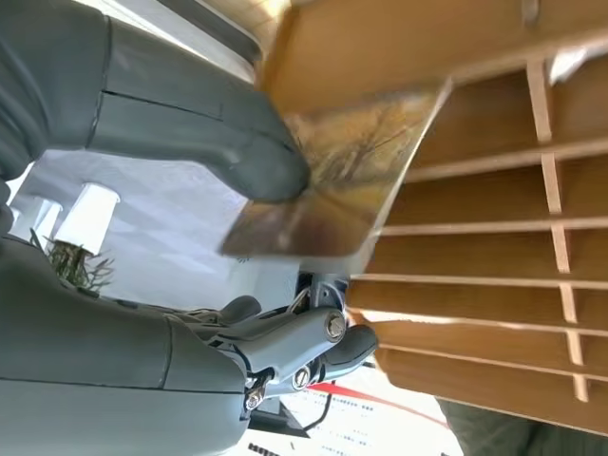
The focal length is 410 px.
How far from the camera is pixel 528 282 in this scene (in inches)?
6.01

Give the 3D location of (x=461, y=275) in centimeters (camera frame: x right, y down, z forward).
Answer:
(6.3, 1.9, 16.6)

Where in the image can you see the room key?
[334,195]

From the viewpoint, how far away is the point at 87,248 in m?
2.536

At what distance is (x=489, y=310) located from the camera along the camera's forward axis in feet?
0.587

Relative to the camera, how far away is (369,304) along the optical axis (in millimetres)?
213

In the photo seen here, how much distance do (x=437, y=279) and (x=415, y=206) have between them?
0.033 metres

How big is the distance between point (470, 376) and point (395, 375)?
0.041 metres

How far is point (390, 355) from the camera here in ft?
0.806

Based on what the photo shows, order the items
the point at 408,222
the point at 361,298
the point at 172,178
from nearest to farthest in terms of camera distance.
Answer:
the point at 408,222
the point at 361,298
the point at 172,178

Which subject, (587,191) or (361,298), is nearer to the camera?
(587,191)

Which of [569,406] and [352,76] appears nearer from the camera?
[352,76]

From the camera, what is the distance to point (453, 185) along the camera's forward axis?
6.30 inches

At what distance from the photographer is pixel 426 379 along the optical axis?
0.228 m

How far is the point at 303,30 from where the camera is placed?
18.3cm

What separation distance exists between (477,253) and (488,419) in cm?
53.7

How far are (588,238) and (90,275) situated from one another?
3001 mm

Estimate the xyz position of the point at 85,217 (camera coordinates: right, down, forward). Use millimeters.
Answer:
(-1404, -70, 2581)
